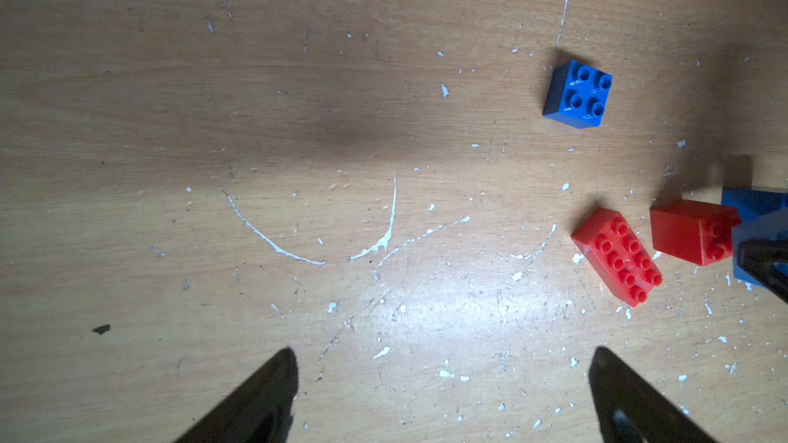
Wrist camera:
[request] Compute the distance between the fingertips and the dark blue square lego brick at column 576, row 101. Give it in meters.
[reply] 0.172 m
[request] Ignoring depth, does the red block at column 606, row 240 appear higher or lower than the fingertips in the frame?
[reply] higher
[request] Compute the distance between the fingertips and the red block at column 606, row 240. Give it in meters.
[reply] 0.166 m
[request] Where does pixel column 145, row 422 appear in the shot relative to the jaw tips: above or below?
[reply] below
